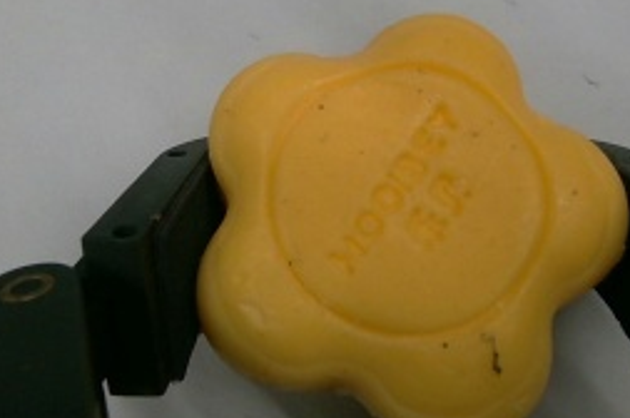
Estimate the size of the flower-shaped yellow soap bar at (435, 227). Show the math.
Actual span ≈ 5.3 cm
Opposite edges: (211, 142), (588, 285)
Span in pixels = √((588 - 211)² + (285 - 142)²) = 403 px
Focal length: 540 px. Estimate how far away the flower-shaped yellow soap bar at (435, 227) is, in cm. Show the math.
Depth = focal length × actual span / span in pixels = 540 × 5.3 / 403 = 7.1 cm
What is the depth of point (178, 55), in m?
0.120
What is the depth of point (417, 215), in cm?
6.6
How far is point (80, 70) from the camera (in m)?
0.118
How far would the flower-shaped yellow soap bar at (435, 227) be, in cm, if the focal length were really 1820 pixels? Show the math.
Depth = focal length × actual span / span in pixels = 1820 × 5.3 / 403 = 23.9 cm
